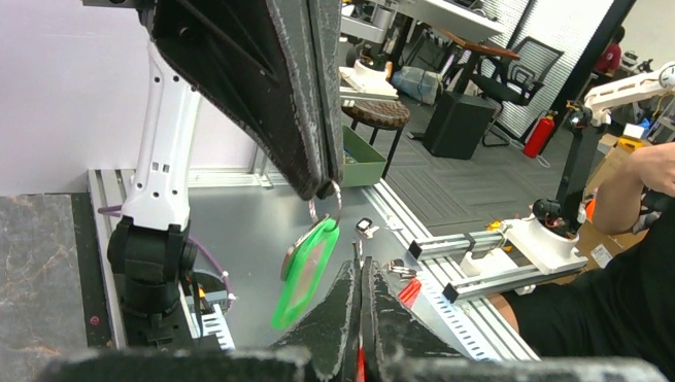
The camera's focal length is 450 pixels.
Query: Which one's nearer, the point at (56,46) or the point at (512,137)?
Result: the point at (56,46)
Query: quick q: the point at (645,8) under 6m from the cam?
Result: yes
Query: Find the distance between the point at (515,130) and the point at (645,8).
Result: approximately 1.52m
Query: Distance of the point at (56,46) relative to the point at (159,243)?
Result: approximately 0.36m
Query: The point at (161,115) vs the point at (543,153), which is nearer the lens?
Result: the point at (161,115)
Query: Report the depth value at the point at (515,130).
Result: approximately 4.12m
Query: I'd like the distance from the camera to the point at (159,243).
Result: approximately 0.48m
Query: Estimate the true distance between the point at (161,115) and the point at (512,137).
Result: approximately 4.11m
